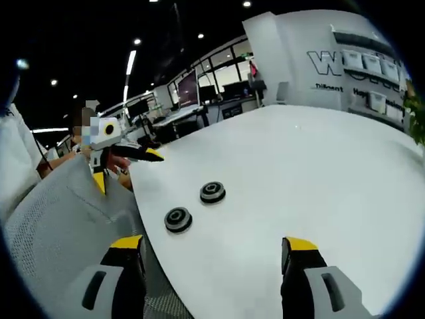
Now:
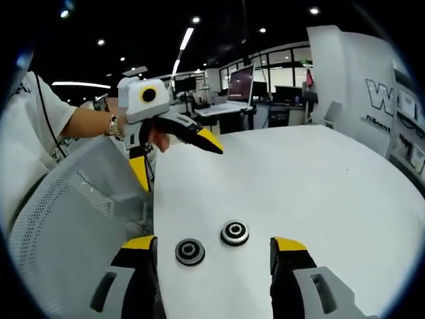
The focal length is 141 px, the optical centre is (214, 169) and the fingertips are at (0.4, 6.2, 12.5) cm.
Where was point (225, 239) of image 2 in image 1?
[204, 199]
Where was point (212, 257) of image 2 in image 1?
[197, 218]
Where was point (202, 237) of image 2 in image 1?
[185, 204]
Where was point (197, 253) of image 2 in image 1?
[184, 216]
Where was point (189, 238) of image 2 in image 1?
[175, 208]
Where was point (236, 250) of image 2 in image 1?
[216, 206]
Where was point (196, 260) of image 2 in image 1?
[184, 223]
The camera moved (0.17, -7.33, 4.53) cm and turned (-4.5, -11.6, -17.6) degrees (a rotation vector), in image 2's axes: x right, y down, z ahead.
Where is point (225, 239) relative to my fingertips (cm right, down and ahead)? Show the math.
Same point in image 1: (204, 199)
Lens distortion: too large to triangulate
Estimated depth ≈ 19.2 cm
Right of the camera ≈ 1.7 cm
Down from the camera ≈ 10.5 cm
Offset = (right, down, depth) - fingertips = (1.7, 10.5, 19.2) - (0.4, 6.2, 12.5) = (1.3, 4.3, 6.7) cm
Is that point where the fingertips would close? no
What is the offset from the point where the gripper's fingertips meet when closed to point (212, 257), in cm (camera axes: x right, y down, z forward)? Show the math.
Same point in image 1: (197, 218)
Lens distortion: too large to triangulate
Estimated depth ≈ 18.0 cm
Right of the camera ≈ -0.3 cm
Down from the camera ≈ 13.0 cm
Offset = (right, down, depth) - fingertips = (-0.3, 13.0, 18.0) - (0.4, 6.2, 12.5) = (-0.7, 6.8, 5.5) cm
Is that point where the fingertips would close? no
